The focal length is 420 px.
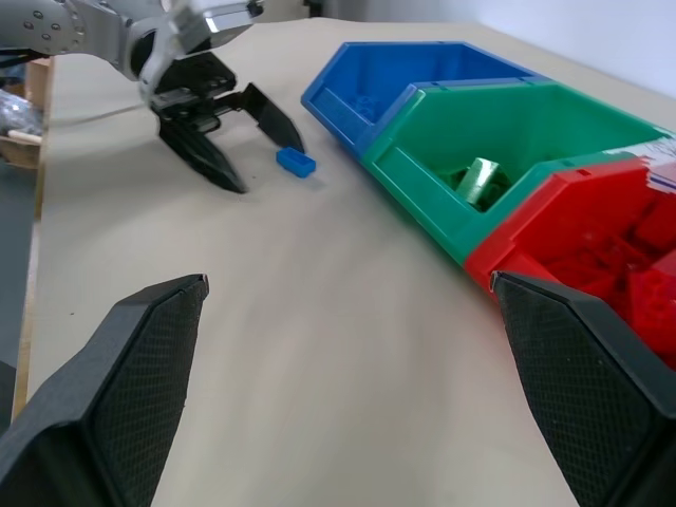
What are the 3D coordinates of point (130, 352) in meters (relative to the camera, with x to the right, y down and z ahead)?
(-0.031, 0.015, 0.064)

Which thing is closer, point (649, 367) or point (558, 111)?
point (649, 367)

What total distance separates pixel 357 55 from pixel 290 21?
1.387 feet

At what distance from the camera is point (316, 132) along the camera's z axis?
1.291ft

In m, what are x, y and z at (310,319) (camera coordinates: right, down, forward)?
(-0.012, 0.036, 0.224)

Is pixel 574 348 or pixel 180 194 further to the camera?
pixel 180 194

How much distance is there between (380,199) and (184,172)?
0.150 meters

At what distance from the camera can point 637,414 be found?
58mm

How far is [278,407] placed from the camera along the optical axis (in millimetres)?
184

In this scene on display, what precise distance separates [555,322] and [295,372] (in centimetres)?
14.3

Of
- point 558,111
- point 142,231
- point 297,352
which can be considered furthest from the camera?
point 558,111

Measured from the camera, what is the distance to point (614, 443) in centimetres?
6.1

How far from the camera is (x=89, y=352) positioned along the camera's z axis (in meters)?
0.064

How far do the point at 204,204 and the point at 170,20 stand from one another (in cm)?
12.2

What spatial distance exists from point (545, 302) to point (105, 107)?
42.6 centimetres

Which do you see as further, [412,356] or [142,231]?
[142,231]

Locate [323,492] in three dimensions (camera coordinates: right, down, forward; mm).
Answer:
(-3, 92, 159)

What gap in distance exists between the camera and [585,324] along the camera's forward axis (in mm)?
69

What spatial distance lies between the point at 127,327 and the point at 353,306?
6.80 inches

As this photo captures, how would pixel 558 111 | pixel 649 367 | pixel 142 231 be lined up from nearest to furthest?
pixel 649 367, pixel 142 231, pixel 558 111

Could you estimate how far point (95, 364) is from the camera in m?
0.061

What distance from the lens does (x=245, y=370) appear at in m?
0.197

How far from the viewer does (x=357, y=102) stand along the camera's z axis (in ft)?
1.249
